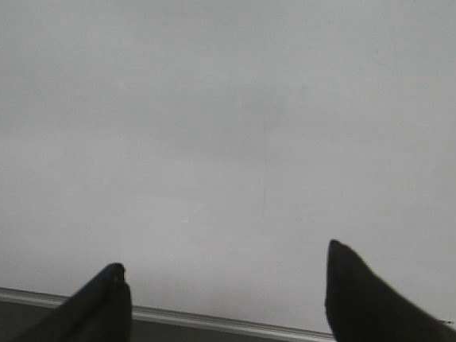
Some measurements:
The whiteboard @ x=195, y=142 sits 22.6 cm from the gripper's fingertips.
